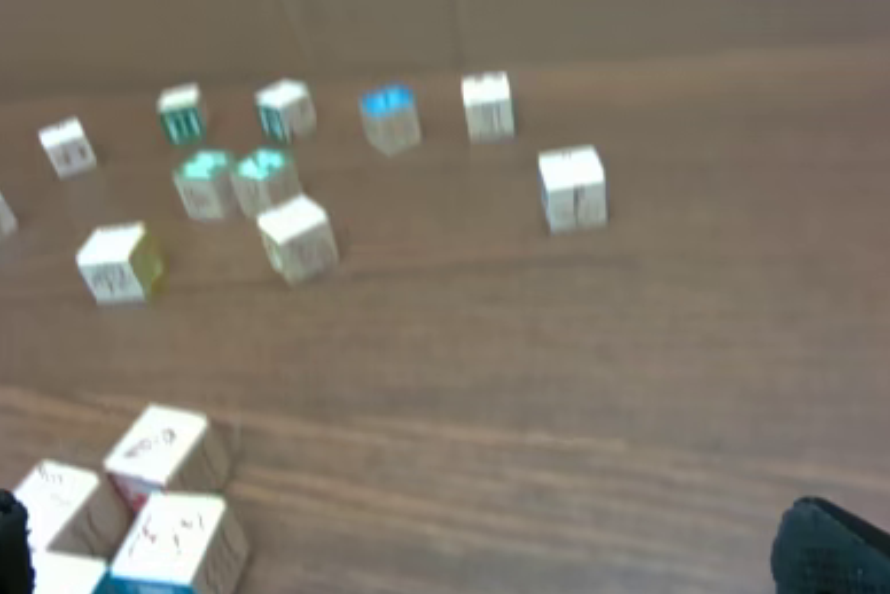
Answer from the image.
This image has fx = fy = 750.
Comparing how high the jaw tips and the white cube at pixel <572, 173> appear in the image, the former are lower.
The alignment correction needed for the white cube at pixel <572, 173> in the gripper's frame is 0.08m right and 0.05m down.
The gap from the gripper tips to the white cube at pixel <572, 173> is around 0.31m.
